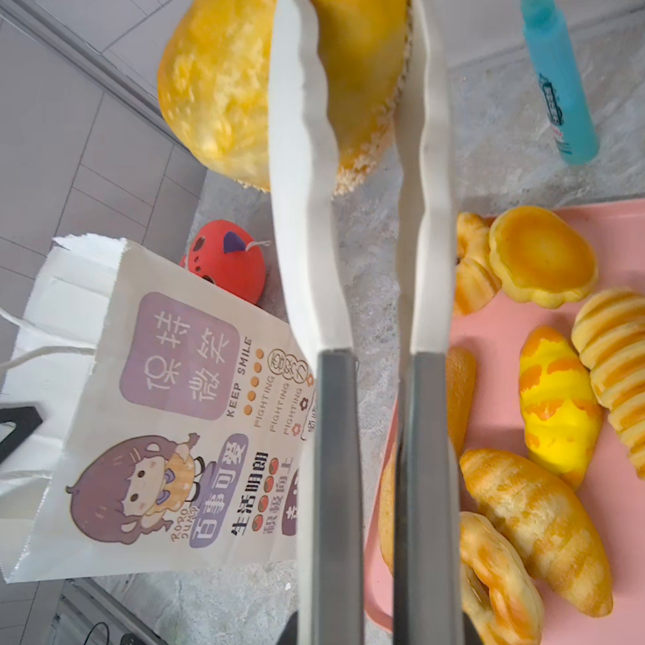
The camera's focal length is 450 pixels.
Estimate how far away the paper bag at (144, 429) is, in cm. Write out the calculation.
Real span ≈ 20.9 cm
Endpoints: (123, 572), (169, 262)
Apparent span = √((169 - 123)² + (572 - 262)²) = 313 px
Distance from the camera = focal length × real span / apparent span = 450 × 20.9 / 313 = 30.0 cm
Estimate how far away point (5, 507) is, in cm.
34.6
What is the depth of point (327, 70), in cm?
9.9
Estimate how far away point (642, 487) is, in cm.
32.9
